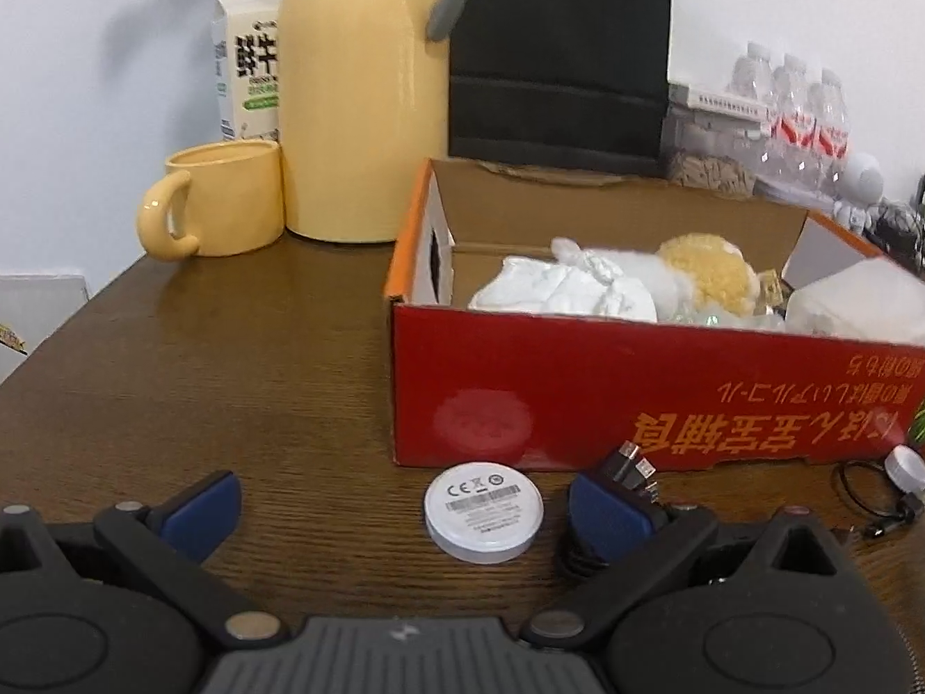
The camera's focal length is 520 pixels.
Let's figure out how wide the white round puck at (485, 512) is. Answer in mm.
40 millimetres

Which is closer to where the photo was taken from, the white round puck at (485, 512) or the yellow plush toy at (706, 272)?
The white round puck

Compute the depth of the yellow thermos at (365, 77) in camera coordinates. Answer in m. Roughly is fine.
0.33 metres

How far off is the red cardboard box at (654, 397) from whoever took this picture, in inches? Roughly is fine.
6 inches

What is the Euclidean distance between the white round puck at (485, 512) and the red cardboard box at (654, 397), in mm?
70 millimetres

